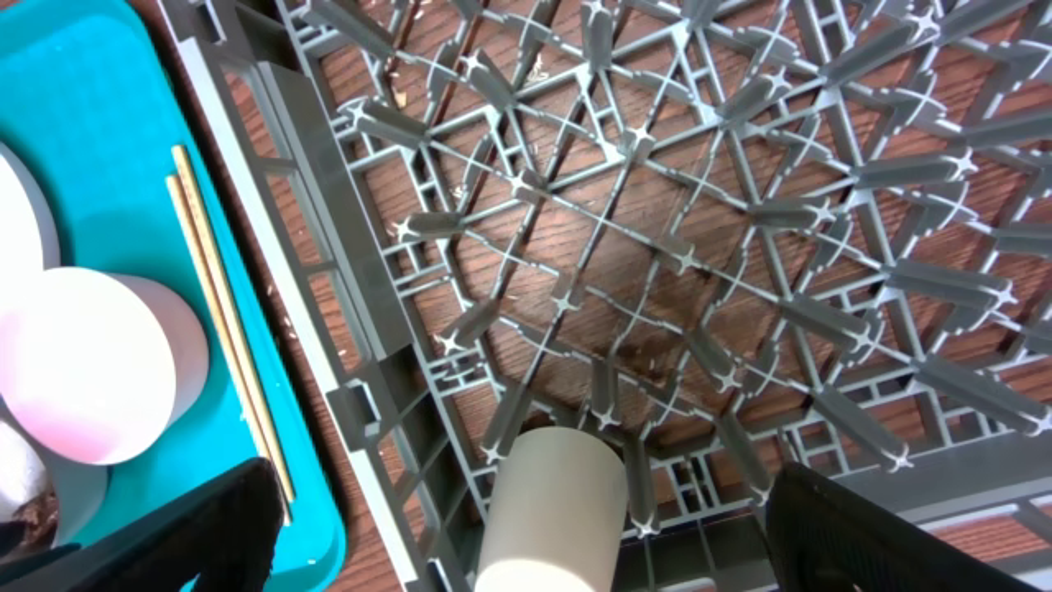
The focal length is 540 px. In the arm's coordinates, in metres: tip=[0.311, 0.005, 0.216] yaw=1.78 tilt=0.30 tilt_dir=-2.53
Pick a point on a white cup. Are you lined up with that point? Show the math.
White cup: pixel (551, 510)
Spot straight below the gripper: (560, 324)
Error right in the image ≈ -0.002 m
Error up in the image ≈ -0.088 m
Image right, in the arm's axes = (cos(yaw), sin(yaw)) = (cos(1.78), sin(1.78)) = (-0.208, 0.978)
Image up, in the arm's axes = (-sin(yaw), cos(yaw)) = (-0.978, -0.208)
Move = error right × image right + error up × image up = -0.002 × (-0.208, 0.978) + (-0.088) × (-0.978, -0.208) = (0.086, 0.016) m
New position = tip + move = (0.311, 0.005) + (0.086, 0.016) = (0.397, 0.021) m
Distance to move = √(0.086² + 0.016²) = 0.087 m
Lined up (within 0.02 m)? 0.087 ≥ 0.02, so no
